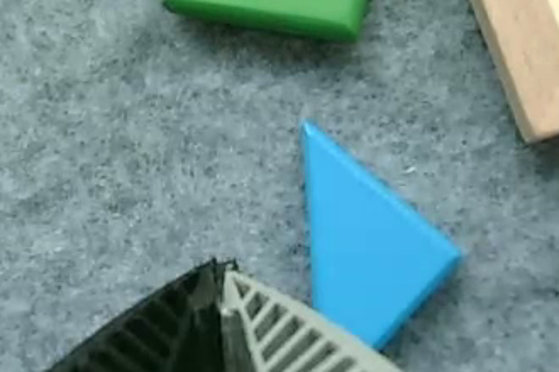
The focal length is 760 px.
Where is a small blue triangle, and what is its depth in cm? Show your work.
Position in the image: (380, 257)
Endpoints: (312, 274), (385, 188)
Span in pixels = sqrt((385 - 312)^2 + (274 - 188)^2) = 113 px
True span ≈ 1.9 cm
Depth = focal length * true span / span in pixels = 760 * 1.9 / 113 = 12.8 cm
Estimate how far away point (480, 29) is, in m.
0.135
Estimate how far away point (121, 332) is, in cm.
10.4
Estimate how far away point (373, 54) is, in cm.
13.8
